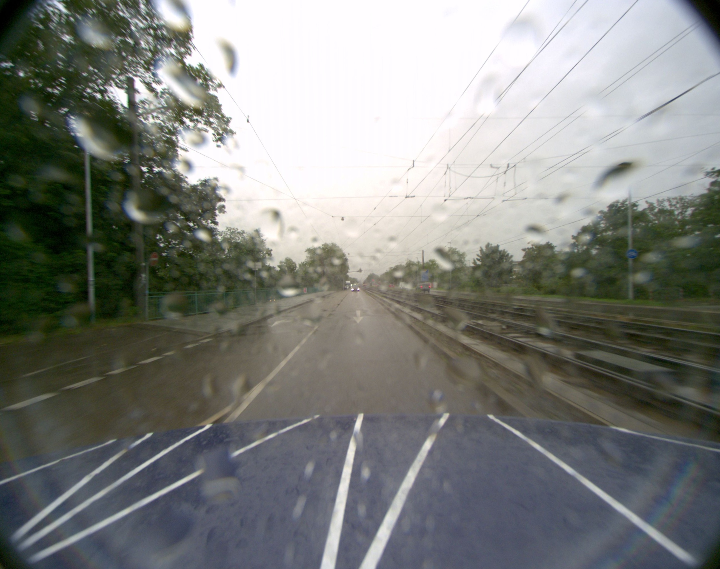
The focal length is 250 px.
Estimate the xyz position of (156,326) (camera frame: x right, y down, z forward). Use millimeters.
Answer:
(-8892, 1701, 10994)

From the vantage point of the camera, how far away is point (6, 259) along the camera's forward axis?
313 inches

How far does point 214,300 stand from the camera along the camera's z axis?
15.1 metres

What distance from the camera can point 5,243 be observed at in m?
7.97

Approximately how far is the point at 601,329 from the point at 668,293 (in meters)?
17.7

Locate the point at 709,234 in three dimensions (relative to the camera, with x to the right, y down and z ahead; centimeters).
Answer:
(2061, -312, 1497)

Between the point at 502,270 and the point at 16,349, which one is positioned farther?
the point at 502,270

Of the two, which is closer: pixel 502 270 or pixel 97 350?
pixel 97 350

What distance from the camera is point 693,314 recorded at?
34.6 feet

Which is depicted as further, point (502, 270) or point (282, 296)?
point (502, 270)

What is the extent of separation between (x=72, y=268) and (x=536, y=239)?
5118cm

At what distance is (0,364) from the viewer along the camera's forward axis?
6452mm

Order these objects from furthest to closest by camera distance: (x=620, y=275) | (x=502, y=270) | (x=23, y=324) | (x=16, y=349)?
(x=502, y=270)
(x=620, y=275)
(x=23, y=324)
(x=16, y=349)

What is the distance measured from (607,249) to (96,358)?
122ft

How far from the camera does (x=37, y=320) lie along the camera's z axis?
9029mm

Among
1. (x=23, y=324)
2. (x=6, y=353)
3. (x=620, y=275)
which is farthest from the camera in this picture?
(x=620, y=275)

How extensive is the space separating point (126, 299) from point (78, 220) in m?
3.77

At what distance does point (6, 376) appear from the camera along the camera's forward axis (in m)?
5.65

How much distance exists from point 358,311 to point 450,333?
7741 millimetres

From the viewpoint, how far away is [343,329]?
933 cm

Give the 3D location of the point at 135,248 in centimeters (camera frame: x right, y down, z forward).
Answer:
(-1080, -186, 1210)

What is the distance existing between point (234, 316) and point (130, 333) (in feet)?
15.6

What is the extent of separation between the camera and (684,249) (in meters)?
17.1
